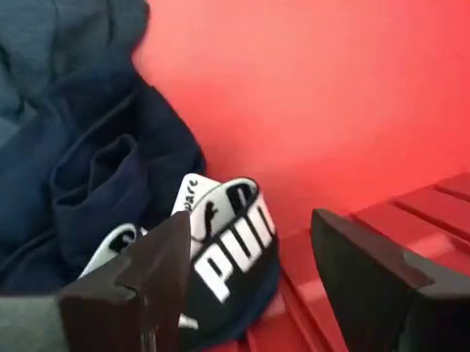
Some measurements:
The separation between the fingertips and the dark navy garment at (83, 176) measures 10.3 centimetres.
